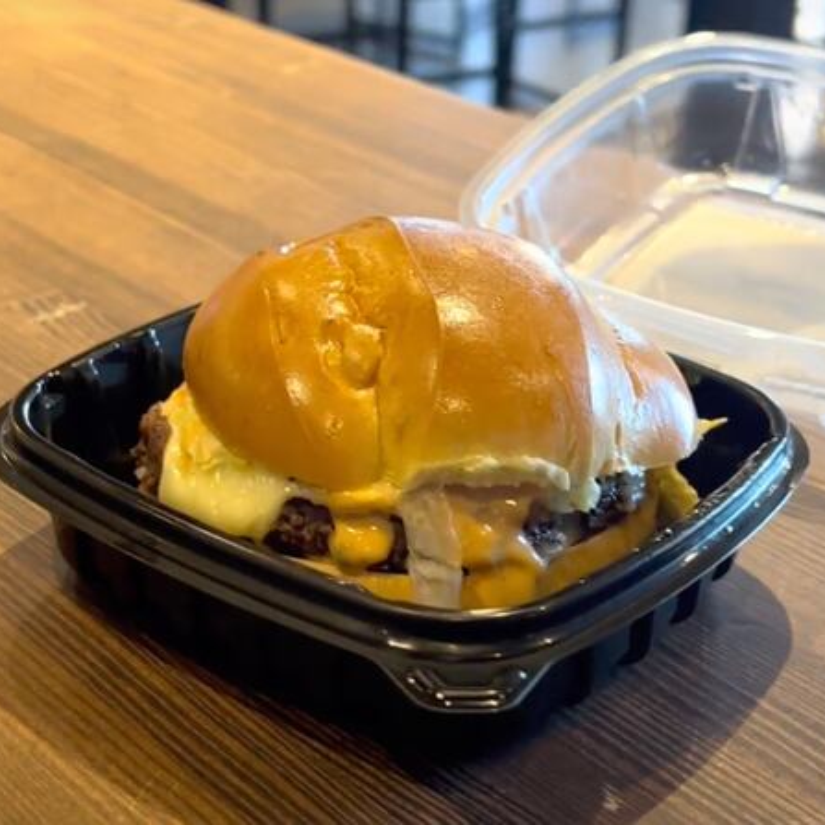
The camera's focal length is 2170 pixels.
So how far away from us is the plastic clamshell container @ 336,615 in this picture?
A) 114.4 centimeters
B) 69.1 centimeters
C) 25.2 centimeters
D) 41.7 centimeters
D
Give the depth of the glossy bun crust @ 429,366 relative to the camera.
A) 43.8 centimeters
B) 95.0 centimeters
A
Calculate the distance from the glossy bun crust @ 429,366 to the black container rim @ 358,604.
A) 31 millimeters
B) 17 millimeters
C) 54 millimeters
C
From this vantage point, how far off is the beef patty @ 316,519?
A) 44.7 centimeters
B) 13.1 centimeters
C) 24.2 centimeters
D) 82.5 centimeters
A
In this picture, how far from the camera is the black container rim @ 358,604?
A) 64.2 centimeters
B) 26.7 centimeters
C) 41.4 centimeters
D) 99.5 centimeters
C
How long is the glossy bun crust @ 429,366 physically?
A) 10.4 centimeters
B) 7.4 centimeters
A
